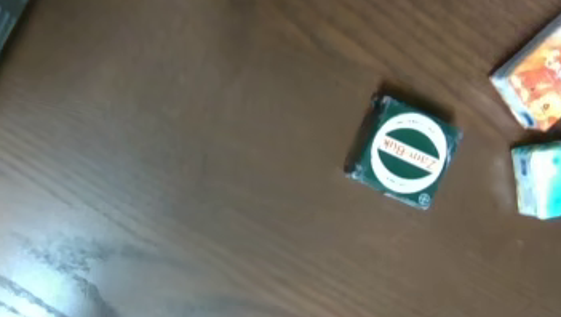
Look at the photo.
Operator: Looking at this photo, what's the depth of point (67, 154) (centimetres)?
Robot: 35.2
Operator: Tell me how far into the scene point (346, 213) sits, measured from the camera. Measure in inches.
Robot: 15.7
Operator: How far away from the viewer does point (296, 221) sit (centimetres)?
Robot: 39.2
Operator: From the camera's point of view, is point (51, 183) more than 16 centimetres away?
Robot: yes
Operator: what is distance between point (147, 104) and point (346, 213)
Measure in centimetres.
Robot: 16.8
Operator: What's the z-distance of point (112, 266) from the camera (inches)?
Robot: 14.4
